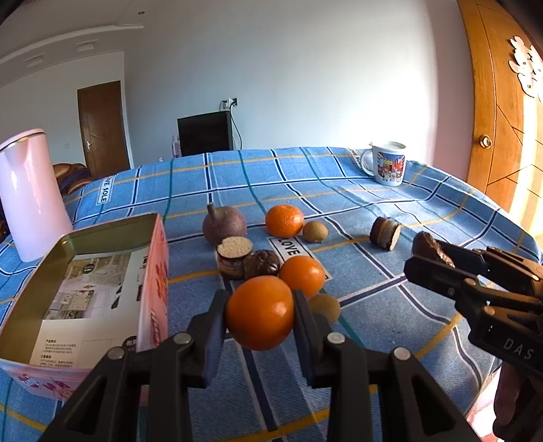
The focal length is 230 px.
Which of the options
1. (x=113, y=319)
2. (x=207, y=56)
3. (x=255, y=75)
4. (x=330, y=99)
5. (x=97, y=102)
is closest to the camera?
(x=113, y=319)

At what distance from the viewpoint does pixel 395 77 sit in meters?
0.879

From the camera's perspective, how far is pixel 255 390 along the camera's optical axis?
0.107 m

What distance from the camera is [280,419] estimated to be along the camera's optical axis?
8.8cm

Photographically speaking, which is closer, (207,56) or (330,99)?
(330,99)

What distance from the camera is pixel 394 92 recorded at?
3.038 feet

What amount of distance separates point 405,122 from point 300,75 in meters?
0.716

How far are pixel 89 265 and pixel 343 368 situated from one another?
0.292 metres

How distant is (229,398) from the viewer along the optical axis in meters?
0.101

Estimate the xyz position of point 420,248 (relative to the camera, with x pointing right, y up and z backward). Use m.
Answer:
(0.101, -0.016, -0.126)

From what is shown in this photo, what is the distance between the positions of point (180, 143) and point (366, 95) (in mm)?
1761

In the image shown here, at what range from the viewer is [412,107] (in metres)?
0.895

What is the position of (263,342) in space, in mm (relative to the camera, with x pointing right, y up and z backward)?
(-3, -53, -88)

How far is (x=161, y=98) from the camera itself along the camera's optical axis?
2324mm

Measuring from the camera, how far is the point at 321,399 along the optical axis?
9.9 centimetres

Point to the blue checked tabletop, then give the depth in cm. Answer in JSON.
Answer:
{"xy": [339, 183], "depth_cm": 47.4}

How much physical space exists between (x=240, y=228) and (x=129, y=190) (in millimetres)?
310

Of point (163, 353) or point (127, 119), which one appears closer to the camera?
point (163, 353)
